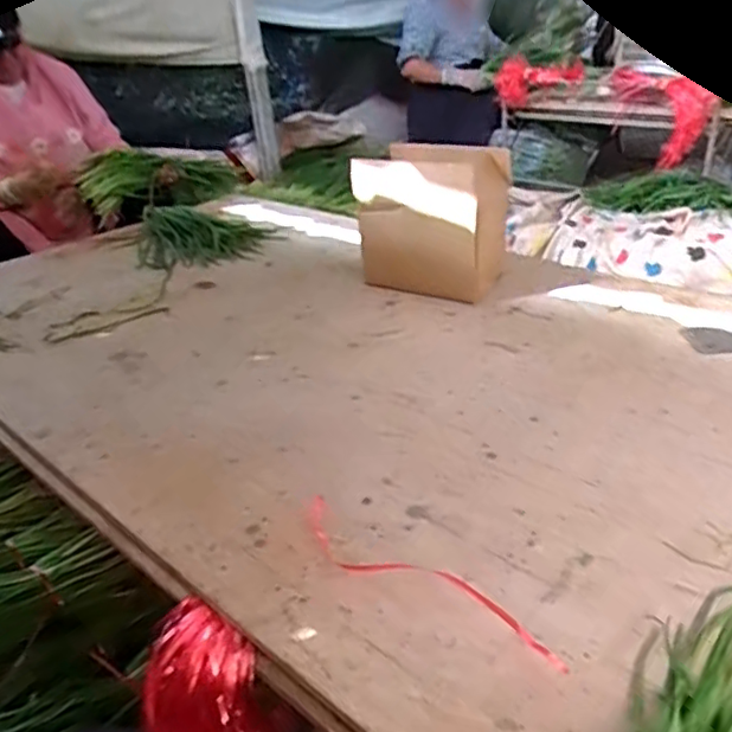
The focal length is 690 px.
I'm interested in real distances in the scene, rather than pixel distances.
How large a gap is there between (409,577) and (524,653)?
0.121 m

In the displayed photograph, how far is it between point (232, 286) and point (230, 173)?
0.933 meters

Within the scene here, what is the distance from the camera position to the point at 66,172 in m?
1.816

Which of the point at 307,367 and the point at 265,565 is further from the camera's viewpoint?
the point at 307,367

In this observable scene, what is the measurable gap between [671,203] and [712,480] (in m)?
1.239

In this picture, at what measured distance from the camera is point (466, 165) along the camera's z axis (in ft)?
3.511

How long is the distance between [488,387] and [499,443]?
13.0cm

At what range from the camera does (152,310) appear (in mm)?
1190

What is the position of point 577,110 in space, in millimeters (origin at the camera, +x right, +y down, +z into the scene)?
(738, -890, 2410)

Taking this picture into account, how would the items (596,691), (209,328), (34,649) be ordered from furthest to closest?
(209,328) → (34,649) → (596,691)

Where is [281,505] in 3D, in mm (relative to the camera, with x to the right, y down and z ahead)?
(-89, 146, 723)

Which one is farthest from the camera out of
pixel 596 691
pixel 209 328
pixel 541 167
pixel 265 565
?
pixel 541 167

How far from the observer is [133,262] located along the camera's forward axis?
55.11 inches

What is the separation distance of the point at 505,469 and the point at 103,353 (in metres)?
0.635

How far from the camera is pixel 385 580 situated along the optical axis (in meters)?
0.619

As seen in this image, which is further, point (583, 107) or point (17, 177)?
point (583, 107)

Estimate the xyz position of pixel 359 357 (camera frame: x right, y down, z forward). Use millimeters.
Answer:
(-10, -13, 1027)

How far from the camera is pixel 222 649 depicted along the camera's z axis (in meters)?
0.581

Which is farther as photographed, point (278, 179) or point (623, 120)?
point (278, 179)

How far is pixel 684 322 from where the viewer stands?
1014 mm

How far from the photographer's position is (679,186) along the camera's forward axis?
179.9 cm

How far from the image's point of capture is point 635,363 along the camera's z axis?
92.3 centimetres

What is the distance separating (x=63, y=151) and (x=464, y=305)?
122.6cm
